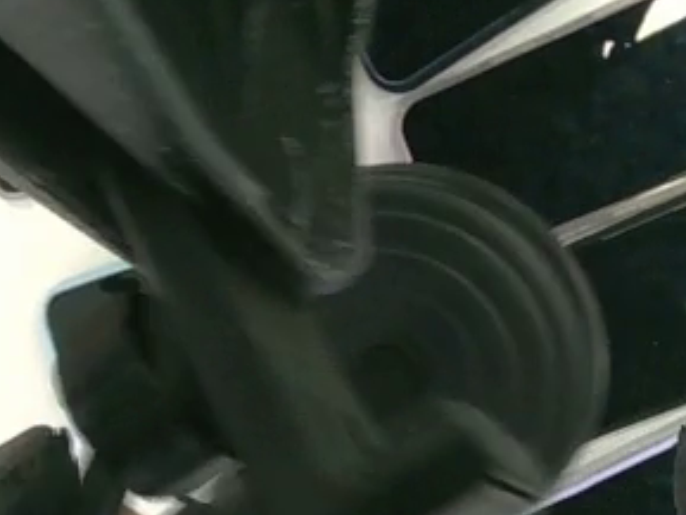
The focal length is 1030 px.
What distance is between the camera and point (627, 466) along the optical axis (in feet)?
1.29

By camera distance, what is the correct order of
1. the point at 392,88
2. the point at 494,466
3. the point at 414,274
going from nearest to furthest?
the point at 494,466 → the point at 414,274 → the point at 392,88

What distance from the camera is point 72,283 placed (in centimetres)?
48.5

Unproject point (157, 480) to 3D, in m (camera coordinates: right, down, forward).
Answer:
(-0.022, 0.027, 0.123)

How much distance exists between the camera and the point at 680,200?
39.2 cm

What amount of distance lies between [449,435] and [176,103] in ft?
0.14

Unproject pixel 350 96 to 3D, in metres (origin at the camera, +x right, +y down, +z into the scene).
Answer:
(0.001, -0.021, 0.137)

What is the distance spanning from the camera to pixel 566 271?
27.9 centimetres

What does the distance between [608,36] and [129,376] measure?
323 mm

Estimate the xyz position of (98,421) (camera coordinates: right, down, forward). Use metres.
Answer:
(-0.029, 0.020, 0.122)

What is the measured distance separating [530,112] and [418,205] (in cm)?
14.2

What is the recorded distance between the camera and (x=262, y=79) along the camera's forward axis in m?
0.12

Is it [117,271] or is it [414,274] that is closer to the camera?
[414,274]

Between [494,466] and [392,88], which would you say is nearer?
[494,466]

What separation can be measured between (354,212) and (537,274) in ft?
0.48

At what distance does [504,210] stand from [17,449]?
17.7cm

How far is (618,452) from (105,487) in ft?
1.02

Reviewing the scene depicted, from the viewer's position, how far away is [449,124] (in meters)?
0.42

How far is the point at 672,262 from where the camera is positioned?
1.283 feet

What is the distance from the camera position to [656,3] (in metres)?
0.40

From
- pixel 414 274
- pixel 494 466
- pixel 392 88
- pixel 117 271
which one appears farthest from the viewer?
pixel 117 271

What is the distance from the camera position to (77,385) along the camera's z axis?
12.5cm
